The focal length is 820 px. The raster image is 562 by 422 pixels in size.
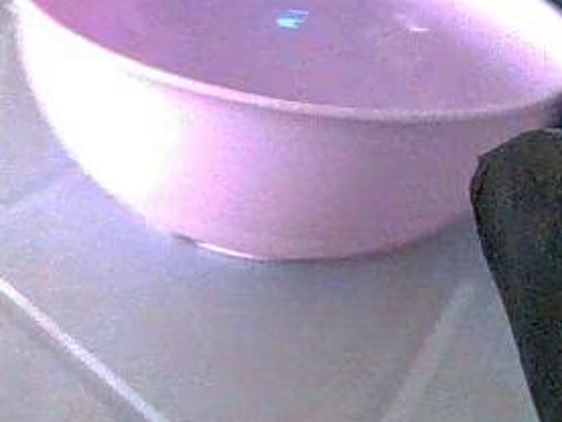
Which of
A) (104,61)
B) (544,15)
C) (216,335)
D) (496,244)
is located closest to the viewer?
(496,244)

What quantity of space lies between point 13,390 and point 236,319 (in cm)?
5.2

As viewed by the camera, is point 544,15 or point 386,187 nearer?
point 386,187

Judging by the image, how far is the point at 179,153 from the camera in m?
0.159

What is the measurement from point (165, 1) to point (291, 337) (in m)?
0.113

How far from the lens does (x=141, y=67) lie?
0.149 metres

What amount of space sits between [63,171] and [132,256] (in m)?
0.042

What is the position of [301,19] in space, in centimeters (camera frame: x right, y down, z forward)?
(0.6, -6.1, 25.9)

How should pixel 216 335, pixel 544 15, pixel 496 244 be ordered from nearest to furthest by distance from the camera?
1. pixel 496 244
2. pixel 216 335
3. pixel 544 15

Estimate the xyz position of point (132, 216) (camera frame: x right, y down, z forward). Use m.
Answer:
(-0.038, 0.001, 0.210)

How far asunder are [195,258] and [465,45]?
9.9cm

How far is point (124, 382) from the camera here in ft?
0.543

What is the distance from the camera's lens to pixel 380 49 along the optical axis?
0.251 meters

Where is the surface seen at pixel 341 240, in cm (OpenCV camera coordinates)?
(1.2, 0.6, 17.3)

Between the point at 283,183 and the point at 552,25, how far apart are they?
0.309ft

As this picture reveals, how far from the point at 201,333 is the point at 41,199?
0.200 ft

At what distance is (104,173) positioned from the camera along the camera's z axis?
6.96 inches

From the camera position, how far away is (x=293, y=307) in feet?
0.632

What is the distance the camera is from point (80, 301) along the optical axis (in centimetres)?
18.3

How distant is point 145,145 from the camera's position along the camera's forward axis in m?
0.161

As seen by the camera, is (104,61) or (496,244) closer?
(496,244)

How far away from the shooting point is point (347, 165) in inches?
6.17

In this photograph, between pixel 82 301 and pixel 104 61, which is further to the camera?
pixel 82 301
